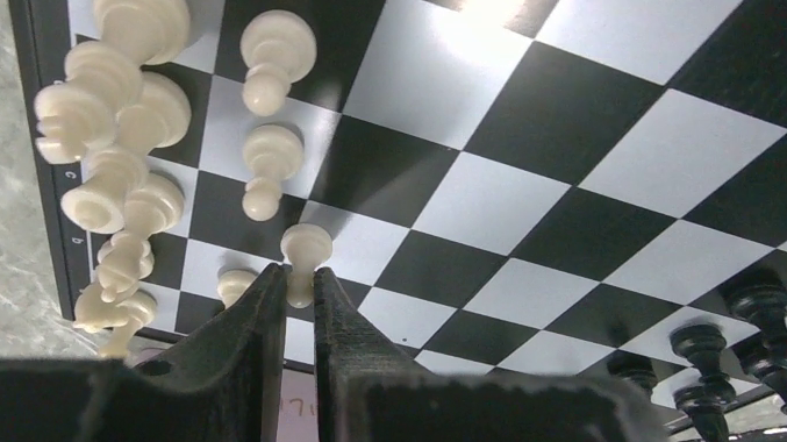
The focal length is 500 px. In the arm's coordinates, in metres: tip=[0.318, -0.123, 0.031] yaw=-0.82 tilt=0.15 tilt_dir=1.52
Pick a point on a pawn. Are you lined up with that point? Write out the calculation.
Pawn: pixel (277, 37)
Spot straight below the gripper: (306, 242)
Error right in the picture ≈ -0.004 m
Error up in the picture ≈ 0.071 m
Picture right, in the arm's axes = (cos(yaw), sin(yaw)) = (cos(-0.82), sin(-0.82)) = (0.682, -0.731)
Picture up, in the arm's axes = (-sin(yaw), cos(yaw)) = (0.731, 0.682)
Move = error right × picture right + error up × picture up = -0.004 × (0.682, -0.731) + 0.071 × (0.731, 0.682) = (0.049, 0.051) m
Target = tip + move = (0.318, -0.123) + (0.049, 0.051) = (0.367, -0.072) m
Length of the move = √(0.049² + 0.051²) = 0.071 m
Lined up (within 0.02 m)? 0.071 ≥ 0.02, so no
